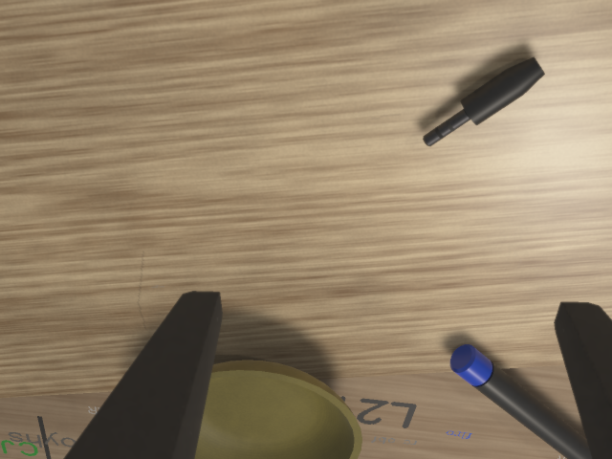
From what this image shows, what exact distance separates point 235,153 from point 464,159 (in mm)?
65

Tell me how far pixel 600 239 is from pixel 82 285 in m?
0.170

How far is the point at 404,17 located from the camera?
0.509 feet

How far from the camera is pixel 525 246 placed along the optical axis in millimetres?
198

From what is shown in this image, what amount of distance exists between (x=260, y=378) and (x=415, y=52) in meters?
0.135

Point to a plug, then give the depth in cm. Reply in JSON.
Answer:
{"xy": [491, 98], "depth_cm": 15.9}

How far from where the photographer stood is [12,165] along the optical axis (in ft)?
0.620

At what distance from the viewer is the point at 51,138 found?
0.598ft

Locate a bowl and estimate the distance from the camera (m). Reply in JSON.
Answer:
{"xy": [274, 415], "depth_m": 0.252}

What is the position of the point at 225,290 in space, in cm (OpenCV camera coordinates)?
(-2.7, 2.1, 21.6)

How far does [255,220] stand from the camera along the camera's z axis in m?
0.197

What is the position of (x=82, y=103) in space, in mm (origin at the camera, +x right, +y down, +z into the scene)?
(-61, -34, 175)

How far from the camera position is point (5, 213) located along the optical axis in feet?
0.657

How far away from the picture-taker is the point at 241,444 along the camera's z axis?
0.865 ft

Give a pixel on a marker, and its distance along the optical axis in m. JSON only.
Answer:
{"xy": [518, 402], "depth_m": 0.230}

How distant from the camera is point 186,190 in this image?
0.191m

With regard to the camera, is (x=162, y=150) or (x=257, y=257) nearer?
(x=162, y=150)

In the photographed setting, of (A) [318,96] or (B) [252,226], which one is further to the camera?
(B) [252,226]

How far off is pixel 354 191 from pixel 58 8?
9.2 centimetres
